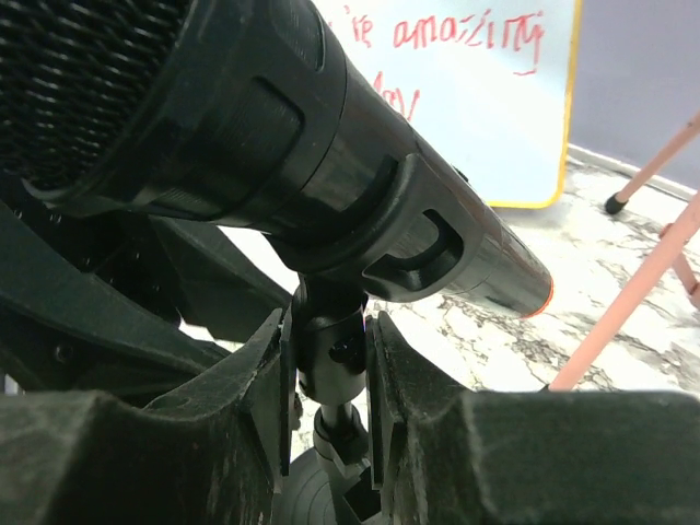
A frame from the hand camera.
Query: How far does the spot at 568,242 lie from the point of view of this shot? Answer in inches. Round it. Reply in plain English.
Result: Relative to the camera, the spot at 568,242 sits at a depth of 18 in.
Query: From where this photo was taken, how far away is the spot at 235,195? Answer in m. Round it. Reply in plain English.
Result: From the viewpoint of this photo, the spot at 235,195 is 0.08 m away.
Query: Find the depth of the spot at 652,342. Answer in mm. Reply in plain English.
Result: From the lens, the spot at 652,342 is about 359 mm away.
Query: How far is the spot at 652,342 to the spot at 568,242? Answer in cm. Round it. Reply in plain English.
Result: In the real scene, the spot at 652,342 and the spot at 568,242 are separated by 14 cm, point to point.
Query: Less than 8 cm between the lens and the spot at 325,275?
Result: nope
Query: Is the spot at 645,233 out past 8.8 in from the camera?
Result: yep
